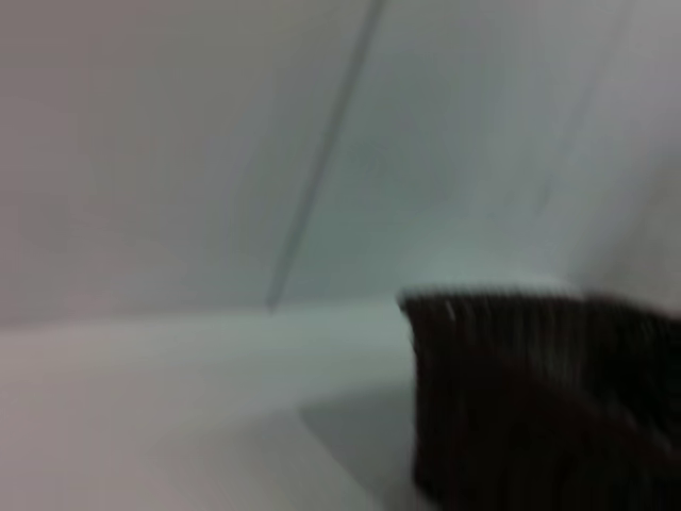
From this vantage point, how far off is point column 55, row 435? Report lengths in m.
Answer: 0.365 m from the camera.
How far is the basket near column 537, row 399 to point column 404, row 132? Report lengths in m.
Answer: Estimated: 0.305 m.
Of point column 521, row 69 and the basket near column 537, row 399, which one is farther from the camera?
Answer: That's point column 521, row 69.
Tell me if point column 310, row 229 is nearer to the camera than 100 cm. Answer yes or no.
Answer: yes
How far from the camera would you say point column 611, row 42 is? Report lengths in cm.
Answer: About 69.8 cm from the camera.
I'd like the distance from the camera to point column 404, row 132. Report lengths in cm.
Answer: About 57.8 cm.
